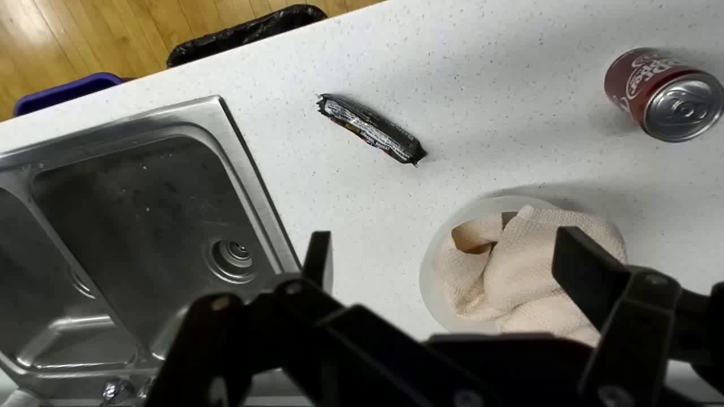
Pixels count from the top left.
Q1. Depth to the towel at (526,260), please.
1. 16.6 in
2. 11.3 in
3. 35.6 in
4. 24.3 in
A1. 1.

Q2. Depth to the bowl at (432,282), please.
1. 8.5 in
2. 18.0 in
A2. 2.

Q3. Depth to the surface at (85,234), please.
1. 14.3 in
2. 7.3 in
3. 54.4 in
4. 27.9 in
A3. 4.

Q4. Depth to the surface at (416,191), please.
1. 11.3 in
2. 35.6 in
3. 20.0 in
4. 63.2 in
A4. 3.

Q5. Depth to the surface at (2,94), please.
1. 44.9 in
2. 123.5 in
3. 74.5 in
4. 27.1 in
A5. 3.

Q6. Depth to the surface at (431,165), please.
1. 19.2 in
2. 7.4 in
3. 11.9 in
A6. 1.

